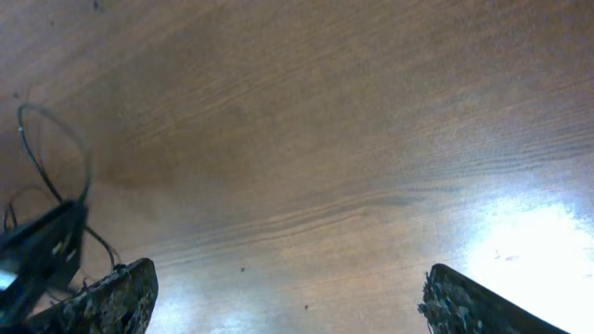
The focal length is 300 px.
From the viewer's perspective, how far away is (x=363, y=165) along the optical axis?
326mm

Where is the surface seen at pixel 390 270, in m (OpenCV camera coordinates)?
(0.111, 0.120, 0.346)

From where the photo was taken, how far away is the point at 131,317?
8.1cm

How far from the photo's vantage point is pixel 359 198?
1.099 ft

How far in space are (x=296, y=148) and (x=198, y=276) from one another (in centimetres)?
23.4

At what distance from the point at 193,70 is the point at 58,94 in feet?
0.697

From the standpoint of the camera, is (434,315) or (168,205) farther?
(168,205)

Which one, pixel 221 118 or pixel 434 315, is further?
pixel 221 118

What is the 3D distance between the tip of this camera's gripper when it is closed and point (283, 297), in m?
0.325

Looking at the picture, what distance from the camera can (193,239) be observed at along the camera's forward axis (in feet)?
1.328

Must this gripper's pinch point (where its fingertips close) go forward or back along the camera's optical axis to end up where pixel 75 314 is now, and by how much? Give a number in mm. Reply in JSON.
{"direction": "back", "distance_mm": 34}

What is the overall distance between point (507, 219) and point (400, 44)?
0.206 meters

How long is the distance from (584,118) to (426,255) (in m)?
0.193

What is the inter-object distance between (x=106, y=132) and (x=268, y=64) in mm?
244

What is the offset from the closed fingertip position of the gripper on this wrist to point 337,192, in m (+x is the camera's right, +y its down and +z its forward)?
(0.049, -0.005, 0.245)

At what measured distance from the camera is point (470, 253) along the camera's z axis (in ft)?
1.047

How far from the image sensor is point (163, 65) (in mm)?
357

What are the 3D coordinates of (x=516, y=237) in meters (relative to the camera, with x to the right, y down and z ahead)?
(0.227, 0.073, 0.304)

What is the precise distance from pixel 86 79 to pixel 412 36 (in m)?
0.397

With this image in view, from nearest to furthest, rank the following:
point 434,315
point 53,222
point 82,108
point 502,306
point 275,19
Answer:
point 502,306 → point 434,315 → point 275,19 → point 53,222 → point 82,108

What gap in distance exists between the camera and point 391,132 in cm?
31.1

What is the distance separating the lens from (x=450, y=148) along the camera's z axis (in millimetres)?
300

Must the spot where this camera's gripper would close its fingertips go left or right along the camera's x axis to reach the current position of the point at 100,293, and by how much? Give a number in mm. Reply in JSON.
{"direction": "left", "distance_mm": 44}

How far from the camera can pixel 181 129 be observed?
37.0cm

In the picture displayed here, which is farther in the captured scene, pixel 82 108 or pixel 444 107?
pixel 82 108

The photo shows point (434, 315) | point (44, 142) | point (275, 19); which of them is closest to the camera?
point (434, 315)

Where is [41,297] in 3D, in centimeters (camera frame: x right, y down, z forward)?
(-27.1, 14.1, 32.0)
